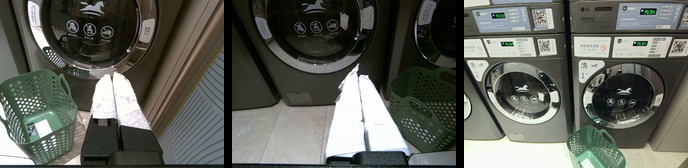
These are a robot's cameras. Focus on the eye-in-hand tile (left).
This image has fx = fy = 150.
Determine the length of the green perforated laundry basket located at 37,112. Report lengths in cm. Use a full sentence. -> Based on the photo, the length of the green perforated laundry basket located at 37,112 is estimated at 45 cm.
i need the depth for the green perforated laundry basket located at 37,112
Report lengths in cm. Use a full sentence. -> Looking through the camera, the green perforated laundry basket located at 37,112 is about 95 cm away.
